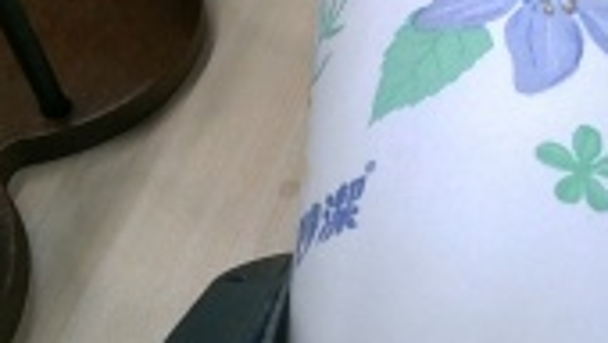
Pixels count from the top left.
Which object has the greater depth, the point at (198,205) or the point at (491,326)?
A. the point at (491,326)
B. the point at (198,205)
B
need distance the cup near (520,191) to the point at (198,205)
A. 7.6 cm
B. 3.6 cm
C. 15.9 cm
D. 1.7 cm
C
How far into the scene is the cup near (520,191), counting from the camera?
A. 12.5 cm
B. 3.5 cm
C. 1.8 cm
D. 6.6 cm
D
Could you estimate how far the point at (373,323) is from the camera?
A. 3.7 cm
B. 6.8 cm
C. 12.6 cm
B
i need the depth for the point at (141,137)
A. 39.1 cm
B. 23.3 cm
B
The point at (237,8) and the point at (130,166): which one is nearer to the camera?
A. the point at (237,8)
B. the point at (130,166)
B
